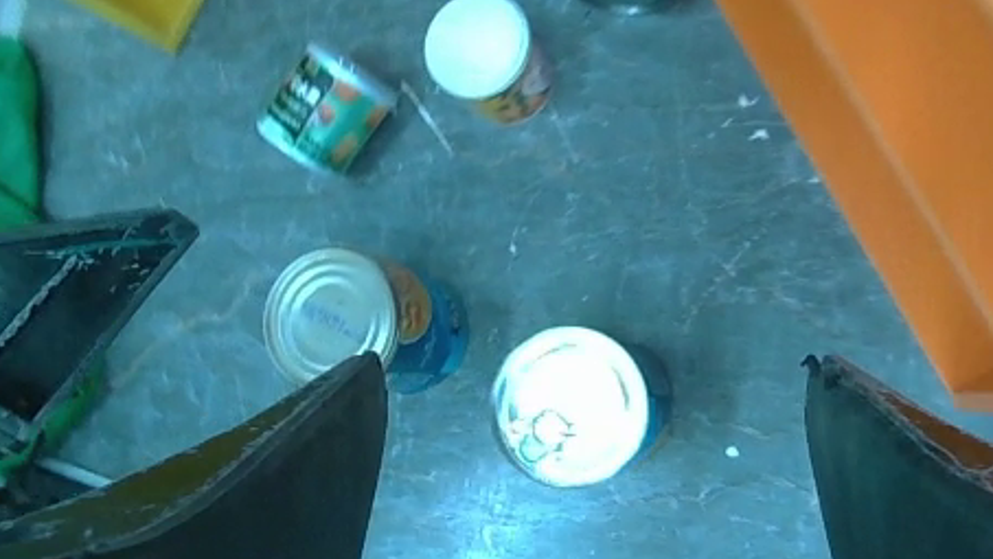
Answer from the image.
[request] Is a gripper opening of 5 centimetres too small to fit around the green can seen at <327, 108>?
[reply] yes
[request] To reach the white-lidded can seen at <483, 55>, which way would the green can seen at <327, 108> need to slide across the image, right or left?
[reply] right
